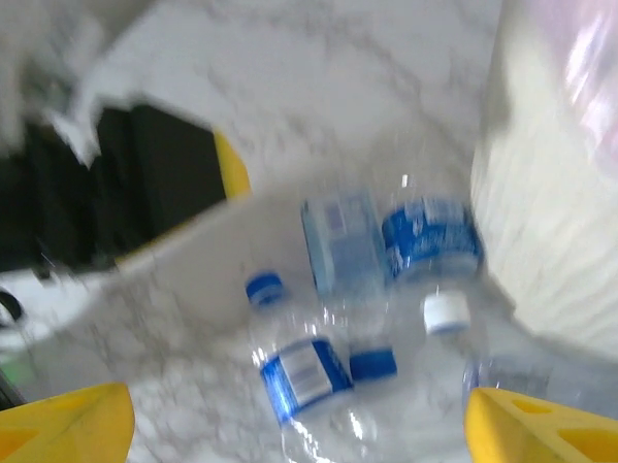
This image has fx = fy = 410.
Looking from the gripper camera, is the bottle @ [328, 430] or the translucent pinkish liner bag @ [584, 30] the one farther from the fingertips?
The bottle.

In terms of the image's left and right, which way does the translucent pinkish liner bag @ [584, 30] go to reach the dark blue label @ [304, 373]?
Left.

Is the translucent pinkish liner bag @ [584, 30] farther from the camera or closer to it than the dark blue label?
Closer.

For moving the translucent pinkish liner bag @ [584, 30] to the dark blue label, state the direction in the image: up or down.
Down.

